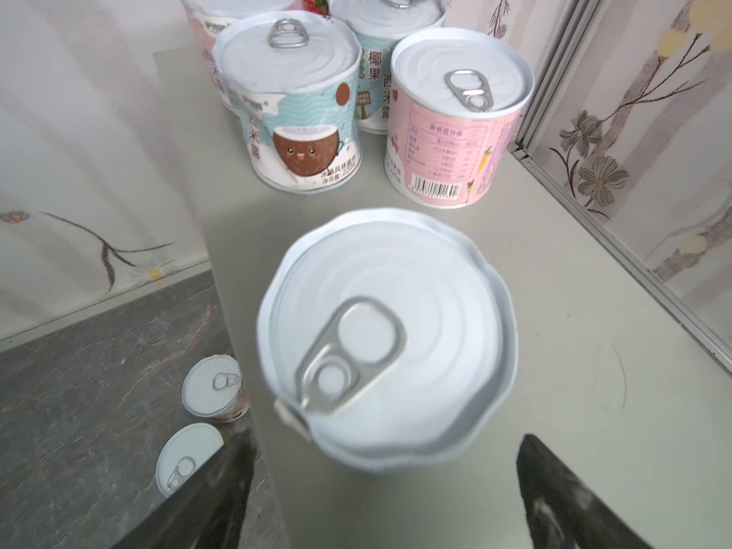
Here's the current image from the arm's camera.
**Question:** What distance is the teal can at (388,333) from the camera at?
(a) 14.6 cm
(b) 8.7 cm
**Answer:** b

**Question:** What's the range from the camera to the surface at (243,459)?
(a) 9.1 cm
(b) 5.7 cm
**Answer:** a

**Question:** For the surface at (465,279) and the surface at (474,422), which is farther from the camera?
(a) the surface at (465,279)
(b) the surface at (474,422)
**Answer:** a

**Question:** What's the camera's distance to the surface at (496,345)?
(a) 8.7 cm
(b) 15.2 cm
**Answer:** a

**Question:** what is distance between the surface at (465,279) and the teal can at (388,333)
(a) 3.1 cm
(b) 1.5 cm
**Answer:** a

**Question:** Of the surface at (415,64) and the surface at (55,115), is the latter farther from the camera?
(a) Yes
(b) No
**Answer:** a

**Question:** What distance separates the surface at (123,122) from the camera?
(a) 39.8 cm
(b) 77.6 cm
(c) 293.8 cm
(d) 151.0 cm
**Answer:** a

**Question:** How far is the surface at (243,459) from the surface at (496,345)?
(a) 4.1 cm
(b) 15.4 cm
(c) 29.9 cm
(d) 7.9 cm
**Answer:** d

